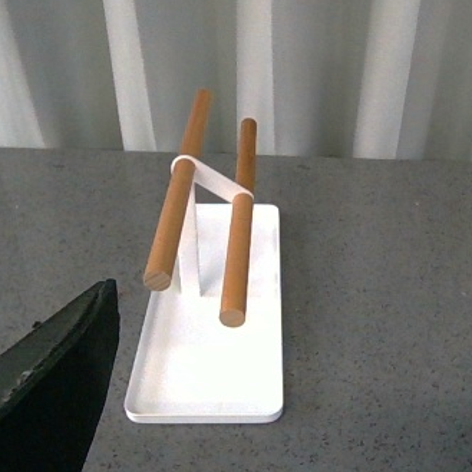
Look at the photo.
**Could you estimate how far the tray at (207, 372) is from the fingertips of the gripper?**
approximately 34.4 cm

